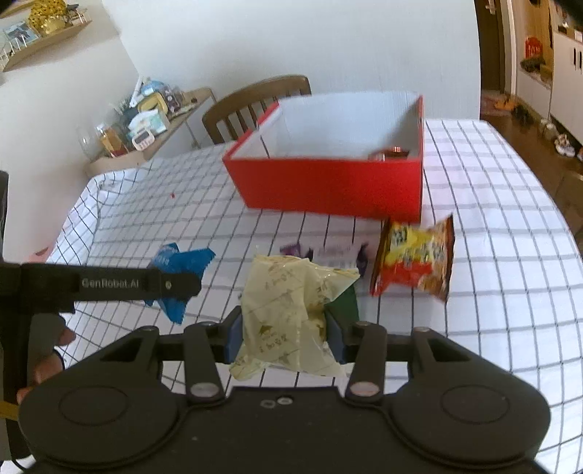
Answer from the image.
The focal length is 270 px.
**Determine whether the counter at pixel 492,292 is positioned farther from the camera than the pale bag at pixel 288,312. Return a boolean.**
True

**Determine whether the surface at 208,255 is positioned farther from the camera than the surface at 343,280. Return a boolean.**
True

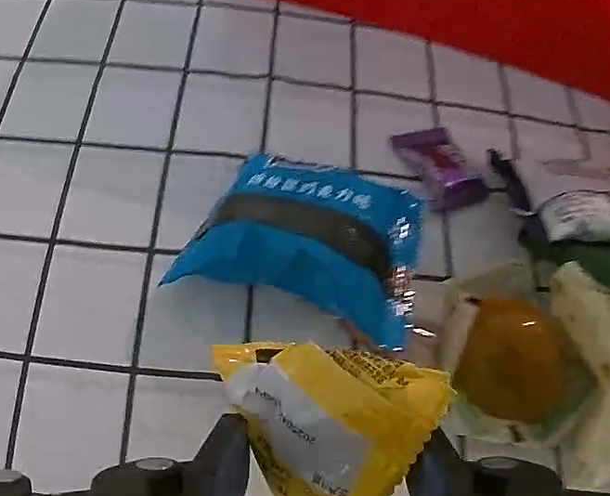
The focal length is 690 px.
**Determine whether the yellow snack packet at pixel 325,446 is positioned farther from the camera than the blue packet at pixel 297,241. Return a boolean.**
False

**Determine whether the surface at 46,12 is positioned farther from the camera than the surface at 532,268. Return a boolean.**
True

